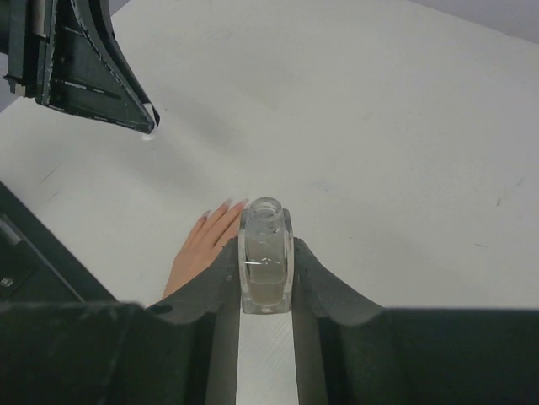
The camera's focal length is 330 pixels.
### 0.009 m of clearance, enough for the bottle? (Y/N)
N.

